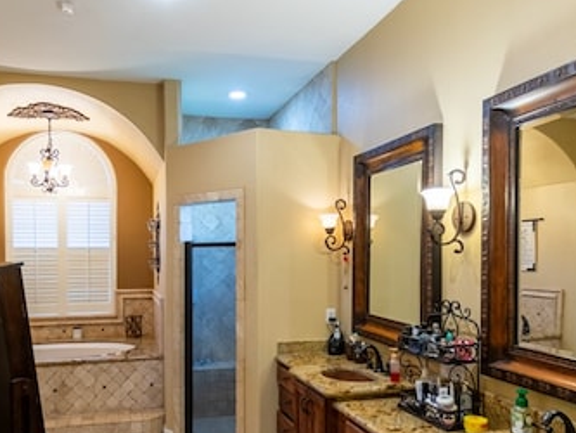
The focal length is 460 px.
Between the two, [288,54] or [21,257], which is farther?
[21,257]

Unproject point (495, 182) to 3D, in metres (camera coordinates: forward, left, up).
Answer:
(2.28, -0.93, 0.13)

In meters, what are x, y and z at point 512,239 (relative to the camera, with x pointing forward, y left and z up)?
(2.19, -0.97, -0.12)

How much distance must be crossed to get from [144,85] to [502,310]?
11.6 feet

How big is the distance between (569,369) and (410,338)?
0.73m

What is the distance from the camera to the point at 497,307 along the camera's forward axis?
221cm

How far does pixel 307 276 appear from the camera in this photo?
12.1 ft

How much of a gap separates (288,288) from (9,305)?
6.56 ft

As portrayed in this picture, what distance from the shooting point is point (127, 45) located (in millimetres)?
3553

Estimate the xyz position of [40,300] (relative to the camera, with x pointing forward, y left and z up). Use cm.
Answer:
(511, 299, -101)

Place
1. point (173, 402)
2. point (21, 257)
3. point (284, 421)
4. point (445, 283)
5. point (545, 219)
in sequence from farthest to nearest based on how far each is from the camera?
point (21, 257) > point (173, 402) > point (284, 421) > point (445, 283) > point (545, 219)

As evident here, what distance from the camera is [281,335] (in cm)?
354

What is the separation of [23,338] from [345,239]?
2.37 meters

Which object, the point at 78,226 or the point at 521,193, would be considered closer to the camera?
the point at 521,193

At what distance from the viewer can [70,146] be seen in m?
5.43

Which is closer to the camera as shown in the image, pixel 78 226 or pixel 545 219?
pixel 545 219

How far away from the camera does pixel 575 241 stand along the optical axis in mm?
1968

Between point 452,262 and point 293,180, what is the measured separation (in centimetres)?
150

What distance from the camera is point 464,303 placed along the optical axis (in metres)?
2.48

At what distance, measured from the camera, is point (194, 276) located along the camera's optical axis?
13.0ft

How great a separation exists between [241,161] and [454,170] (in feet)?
5.45

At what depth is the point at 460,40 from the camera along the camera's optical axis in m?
2.65

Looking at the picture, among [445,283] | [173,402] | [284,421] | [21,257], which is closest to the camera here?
[445,283]
